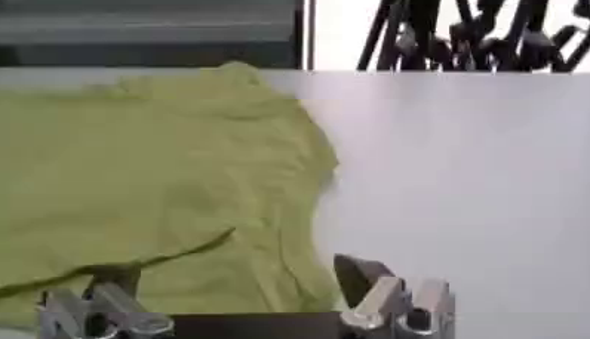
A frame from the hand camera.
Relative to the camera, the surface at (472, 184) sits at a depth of 13.5 inches.
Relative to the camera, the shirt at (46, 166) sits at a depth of 14.1 inches.
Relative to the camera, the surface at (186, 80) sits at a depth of 20.6 inches.
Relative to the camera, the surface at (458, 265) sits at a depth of 10.7 inches.
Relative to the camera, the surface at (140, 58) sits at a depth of 54.3 inches.
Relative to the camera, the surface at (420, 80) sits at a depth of 20.6 inches.
